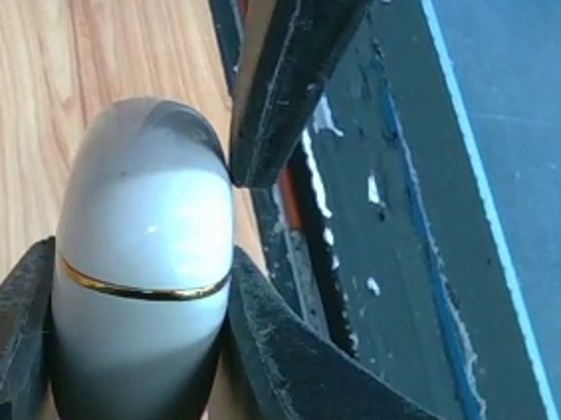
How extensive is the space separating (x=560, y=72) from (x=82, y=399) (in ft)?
1.634

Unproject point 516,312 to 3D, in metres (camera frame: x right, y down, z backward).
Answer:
(0.105, 0.046, -0.414)

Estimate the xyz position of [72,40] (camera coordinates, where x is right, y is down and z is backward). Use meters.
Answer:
(-0.067, -0.055, -0.269)

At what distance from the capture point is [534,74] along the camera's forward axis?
520 mm

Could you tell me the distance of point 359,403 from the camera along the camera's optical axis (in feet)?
0.288

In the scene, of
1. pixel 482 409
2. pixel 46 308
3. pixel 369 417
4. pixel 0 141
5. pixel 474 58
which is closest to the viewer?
pixel 369 417

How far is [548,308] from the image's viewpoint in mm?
438

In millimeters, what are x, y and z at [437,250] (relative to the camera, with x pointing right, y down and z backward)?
(65, 17, -382)

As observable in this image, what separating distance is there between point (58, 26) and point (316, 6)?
196 mm

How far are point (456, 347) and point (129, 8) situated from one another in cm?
19.2

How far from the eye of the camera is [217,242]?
0.347 feet

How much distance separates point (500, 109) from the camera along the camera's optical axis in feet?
1.548

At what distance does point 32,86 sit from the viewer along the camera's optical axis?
252mm

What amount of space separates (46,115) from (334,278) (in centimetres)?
13.2

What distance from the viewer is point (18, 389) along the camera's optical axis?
0.276 ft

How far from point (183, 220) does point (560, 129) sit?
45.4cm

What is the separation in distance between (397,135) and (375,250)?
2.45 inches

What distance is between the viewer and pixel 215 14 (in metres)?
0.334

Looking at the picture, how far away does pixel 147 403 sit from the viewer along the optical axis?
0.103 m

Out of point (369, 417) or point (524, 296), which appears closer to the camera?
point (369, 417)

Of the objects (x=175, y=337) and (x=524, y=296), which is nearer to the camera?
(x=175, y=337)

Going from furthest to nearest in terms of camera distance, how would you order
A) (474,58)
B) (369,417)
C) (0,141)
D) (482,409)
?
(474,58), (482,409), (0,141), (369,417)

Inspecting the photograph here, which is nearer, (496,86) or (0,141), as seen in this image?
(0,141)
